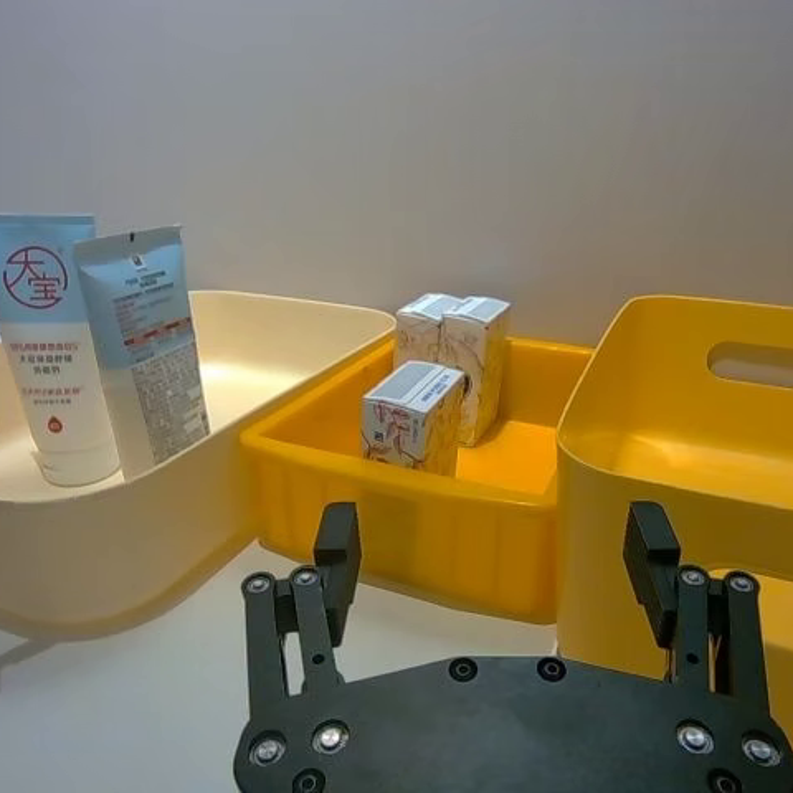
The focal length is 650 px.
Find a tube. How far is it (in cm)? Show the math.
Pixel: (23, 251)
Edges: (28, 215), (54, 484)
Size in pixels = sqrt((54 - 28)**2 + (484 - 215)**2) = 270 px
Physical size ~ 17.5 cm
Depth = focal length * physical size / size in pixels = 650 * 17.5 / 270 = 42.1 cm
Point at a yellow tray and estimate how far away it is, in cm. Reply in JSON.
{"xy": [463, 541], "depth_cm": 32.2}
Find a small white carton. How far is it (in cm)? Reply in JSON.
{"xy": [412, 412], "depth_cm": 31.5}
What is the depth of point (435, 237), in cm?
53.3
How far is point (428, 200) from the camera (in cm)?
52.4
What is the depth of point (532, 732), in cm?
11.0
